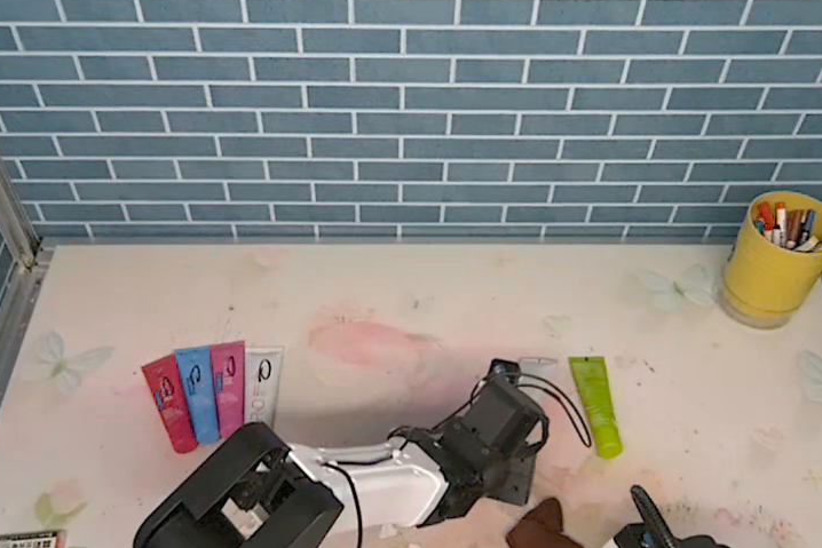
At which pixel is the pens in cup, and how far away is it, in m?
(783, 225), 1.089 m
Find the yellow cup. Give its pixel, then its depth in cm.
(788, 243), 109.4 cm
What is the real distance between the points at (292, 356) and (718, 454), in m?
0.545
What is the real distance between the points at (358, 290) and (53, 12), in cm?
51.2
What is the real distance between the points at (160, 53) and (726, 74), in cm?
70.3
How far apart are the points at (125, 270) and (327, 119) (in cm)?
37.3
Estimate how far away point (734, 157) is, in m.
1.165
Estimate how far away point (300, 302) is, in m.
1.166
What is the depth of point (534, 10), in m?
0.986
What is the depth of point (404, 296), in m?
1.166
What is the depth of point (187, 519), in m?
0.564
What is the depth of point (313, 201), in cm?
122.8
